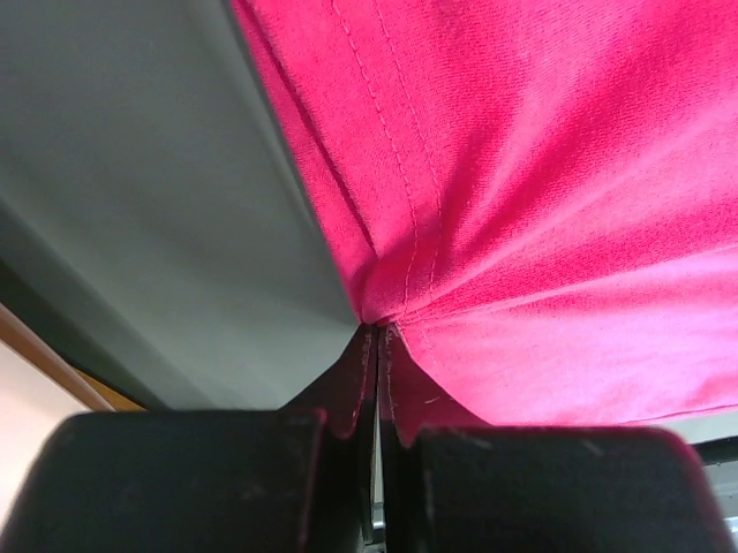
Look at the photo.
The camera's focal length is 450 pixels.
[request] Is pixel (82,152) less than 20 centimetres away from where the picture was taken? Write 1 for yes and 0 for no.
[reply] 1
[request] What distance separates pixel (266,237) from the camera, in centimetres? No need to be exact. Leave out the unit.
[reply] 12
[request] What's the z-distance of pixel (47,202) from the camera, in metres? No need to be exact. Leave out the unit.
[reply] 0.11
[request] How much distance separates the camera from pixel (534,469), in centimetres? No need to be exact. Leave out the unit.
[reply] 3
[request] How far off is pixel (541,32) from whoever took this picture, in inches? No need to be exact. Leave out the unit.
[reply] 3
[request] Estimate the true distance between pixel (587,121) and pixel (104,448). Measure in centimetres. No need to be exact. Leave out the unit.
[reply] 11
